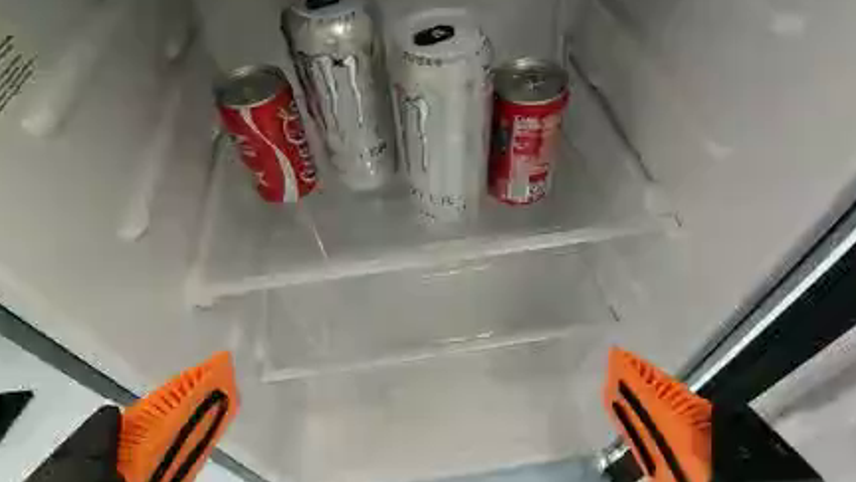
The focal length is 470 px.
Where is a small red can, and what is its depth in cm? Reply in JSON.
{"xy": [258, 112], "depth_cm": 34.6}
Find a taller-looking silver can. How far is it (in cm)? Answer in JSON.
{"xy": [329, 22], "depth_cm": 30.5}
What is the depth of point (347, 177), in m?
0.408
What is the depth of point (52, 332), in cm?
24.6
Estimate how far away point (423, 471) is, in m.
0.635
